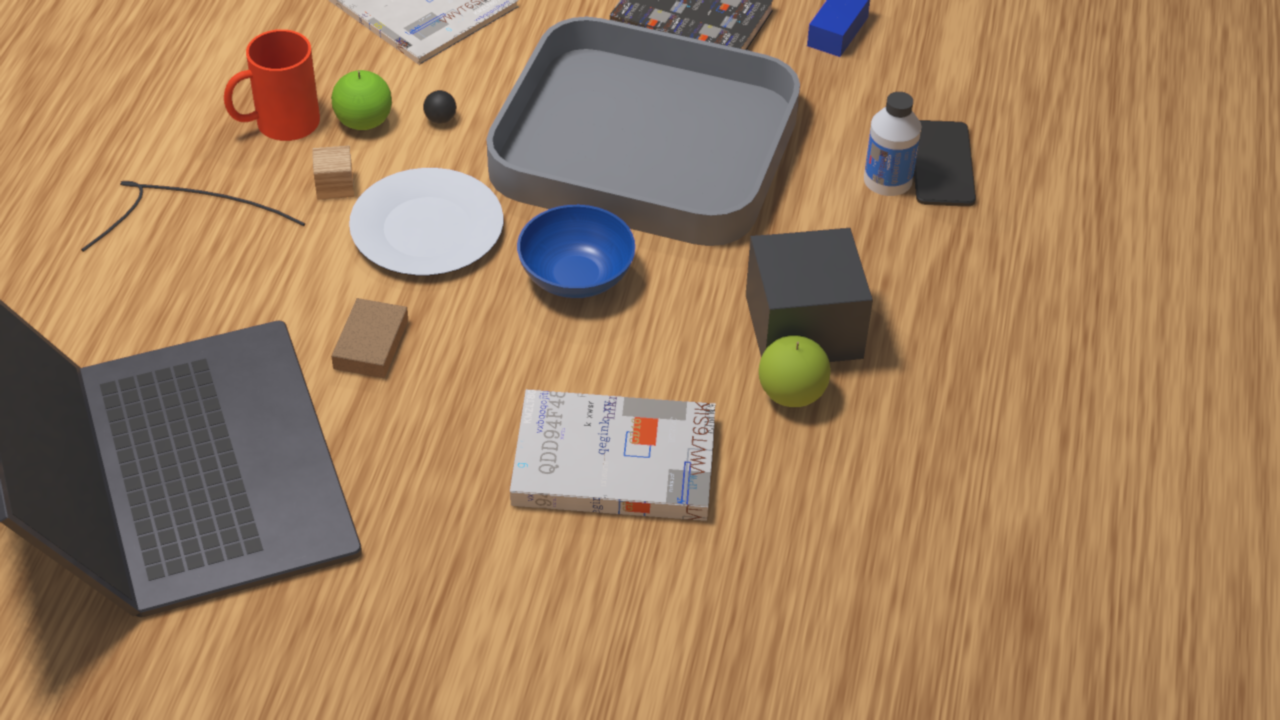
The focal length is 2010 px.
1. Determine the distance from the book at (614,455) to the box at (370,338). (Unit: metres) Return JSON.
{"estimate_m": 0.30}
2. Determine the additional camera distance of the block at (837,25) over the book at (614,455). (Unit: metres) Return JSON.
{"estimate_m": 0.45}
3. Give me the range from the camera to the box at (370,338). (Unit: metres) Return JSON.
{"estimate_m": 2.11}
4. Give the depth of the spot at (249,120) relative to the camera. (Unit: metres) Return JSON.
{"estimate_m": 2.34}
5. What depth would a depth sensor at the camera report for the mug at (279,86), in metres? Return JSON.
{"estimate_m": 2.29}
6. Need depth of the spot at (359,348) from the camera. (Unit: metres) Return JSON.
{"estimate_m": 2.10}
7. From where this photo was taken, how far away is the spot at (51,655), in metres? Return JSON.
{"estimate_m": 1.87}
